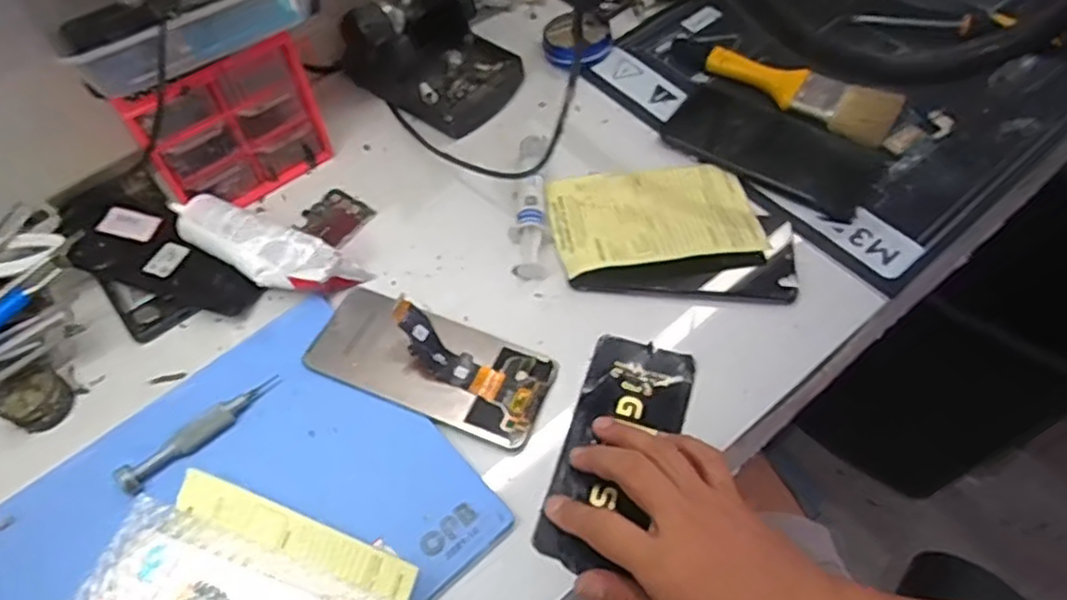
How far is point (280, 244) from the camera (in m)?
0.505
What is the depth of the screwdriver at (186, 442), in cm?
44.6
